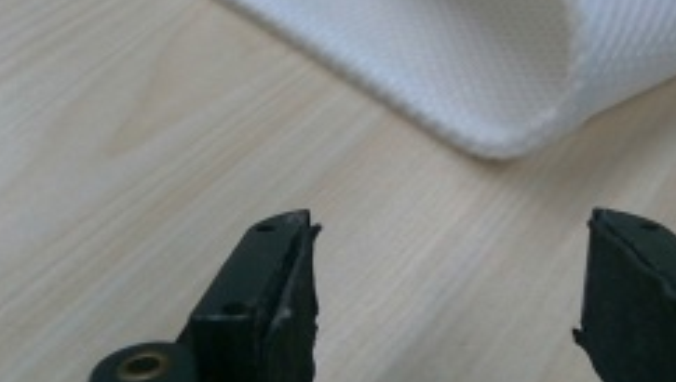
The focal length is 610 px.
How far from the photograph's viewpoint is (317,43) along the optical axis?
199mm

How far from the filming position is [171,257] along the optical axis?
0.520 ft

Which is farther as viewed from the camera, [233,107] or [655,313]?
[233,107]

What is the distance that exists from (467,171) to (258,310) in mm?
111

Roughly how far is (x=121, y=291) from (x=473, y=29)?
13.7 centimetres

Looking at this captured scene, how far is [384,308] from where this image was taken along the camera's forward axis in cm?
14.8

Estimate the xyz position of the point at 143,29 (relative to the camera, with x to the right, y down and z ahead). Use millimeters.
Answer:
(-64, -54, 209)

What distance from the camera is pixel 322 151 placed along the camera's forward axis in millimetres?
177

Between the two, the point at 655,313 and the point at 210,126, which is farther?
the point at 210,126

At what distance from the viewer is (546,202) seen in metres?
0.163

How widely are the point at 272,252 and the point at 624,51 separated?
12.7cm

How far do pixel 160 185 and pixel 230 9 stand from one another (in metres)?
0.075

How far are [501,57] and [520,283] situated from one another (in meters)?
0.082

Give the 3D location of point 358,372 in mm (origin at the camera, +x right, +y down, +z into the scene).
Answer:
(5, 42, 139)

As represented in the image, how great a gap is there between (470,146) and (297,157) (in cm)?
5.0

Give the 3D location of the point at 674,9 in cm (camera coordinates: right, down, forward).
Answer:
(9.7, -5.3, 16.6)

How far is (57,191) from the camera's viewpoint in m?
0.172

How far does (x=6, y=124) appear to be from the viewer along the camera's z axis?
18.7 cm

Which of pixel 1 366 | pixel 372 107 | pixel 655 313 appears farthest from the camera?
pixel 372 107

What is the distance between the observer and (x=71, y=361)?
14.4 cm

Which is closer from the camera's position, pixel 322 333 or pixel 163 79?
pixel 322 333

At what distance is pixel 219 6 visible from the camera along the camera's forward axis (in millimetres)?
215

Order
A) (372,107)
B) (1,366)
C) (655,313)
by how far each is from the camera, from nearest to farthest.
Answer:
(655,313) → (1,366) → (372,107)
